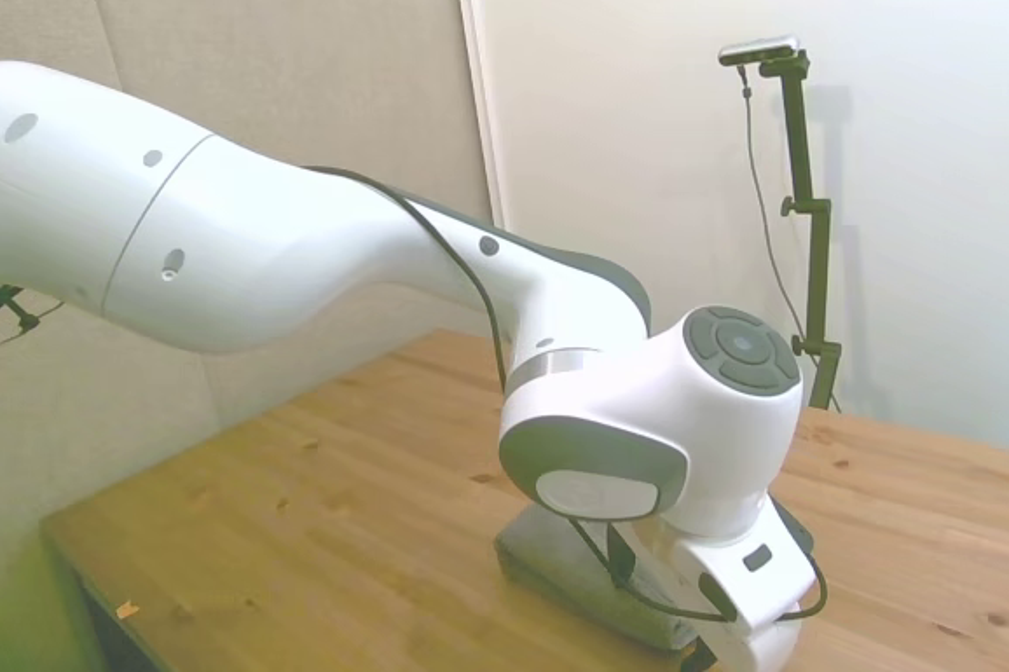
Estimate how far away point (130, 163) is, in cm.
31.2
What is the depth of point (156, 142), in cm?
32.3
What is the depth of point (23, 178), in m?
0.30
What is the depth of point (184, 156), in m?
0.33
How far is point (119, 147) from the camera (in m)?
0.31
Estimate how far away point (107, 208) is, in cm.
30.6
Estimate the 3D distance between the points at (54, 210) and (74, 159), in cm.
2.4
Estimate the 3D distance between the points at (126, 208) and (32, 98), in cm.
6.5
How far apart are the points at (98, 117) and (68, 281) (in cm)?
7.7
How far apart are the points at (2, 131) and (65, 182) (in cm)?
3.3
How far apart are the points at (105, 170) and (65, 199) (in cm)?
2.1
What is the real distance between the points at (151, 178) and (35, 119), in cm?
5.3
